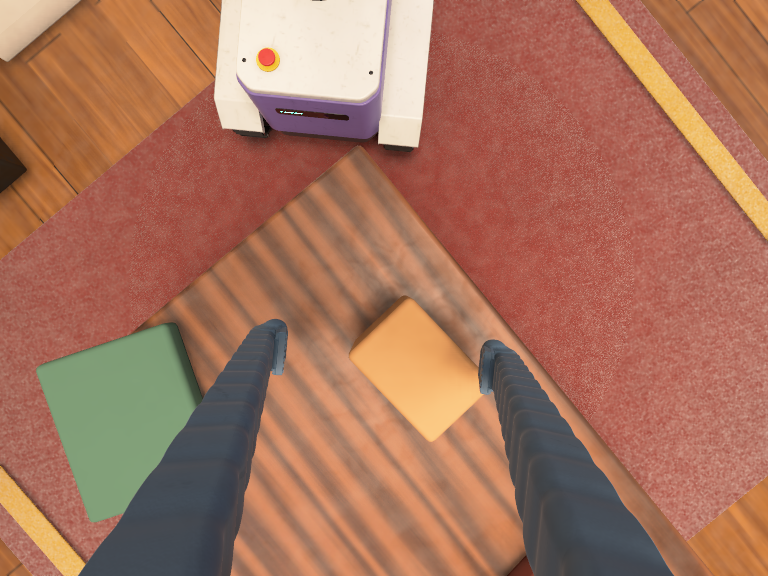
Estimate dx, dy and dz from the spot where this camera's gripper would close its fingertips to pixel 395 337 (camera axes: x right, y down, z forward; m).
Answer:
(0.013, -0.010, 0.026)

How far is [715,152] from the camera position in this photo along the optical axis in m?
0.83

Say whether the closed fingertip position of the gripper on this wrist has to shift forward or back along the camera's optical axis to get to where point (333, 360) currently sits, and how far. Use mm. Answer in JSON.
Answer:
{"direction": "forward", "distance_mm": 107}

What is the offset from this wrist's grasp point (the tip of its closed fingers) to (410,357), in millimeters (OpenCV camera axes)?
(30, 12, 27)

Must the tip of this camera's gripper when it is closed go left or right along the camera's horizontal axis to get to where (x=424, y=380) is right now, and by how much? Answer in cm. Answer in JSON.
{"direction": "right", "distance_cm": 4.6}

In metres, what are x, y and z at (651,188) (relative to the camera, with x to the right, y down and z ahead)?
(0.766, -0.285, 0.834)

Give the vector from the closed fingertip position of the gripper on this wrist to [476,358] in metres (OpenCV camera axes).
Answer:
(0.129, 0.032, 0.108)

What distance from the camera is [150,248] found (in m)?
0.83

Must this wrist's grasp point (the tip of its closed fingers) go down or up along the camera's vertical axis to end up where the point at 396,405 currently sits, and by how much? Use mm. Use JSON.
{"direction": "down", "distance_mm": 66}

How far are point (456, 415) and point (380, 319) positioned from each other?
0.451 feet

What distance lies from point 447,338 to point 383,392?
0.306 ft

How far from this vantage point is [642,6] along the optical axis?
2.707 ft

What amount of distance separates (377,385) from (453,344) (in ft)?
0.32

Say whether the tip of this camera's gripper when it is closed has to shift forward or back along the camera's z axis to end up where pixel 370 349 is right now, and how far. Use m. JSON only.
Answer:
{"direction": "forward", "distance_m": 0.027}

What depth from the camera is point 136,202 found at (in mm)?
828

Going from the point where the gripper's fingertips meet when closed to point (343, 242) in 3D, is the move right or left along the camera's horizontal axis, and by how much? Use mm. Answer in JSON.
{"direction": "left", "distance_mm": 55}

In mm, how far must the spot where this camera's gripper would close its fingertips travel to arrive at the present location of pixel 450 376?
86

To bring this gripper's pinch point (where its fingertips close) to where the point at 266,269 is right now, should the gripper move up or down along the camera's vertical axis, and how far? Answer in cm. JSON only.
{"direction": "up", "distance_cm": 9.1}

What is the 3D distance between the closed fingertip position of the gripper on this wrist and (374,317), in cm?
11.0

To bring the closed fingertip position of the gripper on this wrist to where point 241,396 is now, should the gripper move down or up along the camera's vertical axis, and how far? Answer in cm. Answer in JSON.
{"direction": "up", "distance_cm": 1.9}
